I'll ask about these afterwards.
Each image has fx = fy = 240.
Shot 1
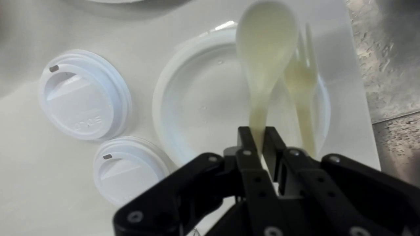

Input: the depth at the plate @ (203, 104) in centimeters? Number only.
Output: 21.6
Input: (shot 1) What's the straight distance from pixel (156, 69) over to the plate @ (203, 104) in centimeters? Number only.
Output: 5.2
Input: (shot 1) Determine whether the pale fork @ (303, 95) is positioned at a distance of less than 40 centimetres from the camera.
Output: Yes.
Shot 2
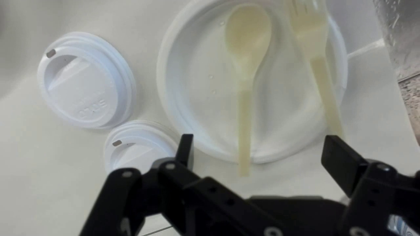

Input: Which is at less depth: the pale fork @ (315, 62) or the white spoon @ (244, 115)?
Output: pale fork
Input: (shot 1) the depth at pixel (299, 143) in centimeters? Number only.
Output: 21.6
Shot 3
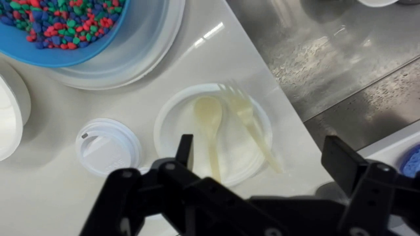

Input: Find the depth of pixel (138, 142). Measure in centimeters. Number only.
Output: 32.7
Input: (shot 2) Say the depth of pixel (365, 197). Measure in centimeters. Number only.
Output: 8.8
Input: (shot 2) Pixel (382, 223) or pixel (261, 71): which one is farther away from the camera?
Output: pixel (261, 71)
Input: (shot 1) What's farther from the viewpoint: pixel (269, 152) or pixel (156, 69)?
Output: pixel (156, 69)
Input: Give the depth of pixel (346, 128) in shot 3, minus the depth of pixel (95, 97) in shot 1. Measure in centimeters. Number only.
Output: 83.6
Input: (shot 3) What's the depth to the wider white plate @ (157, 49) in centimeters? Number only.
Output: 26.1
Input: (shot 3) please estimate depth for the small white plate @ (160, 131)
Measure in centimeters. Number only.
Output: 30.7
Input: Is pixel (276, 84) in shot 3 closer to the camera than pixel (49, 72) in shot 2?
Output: No.
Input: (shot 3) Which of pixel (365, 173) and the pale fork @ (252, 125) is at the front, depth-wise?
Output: pixel (365, 173)
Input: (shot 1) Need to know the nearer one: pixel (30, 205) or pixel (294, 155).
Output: pixel (294, 155)
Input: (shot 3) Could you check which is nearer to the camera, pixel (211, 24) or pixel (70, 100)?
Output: pixel (211, 24)
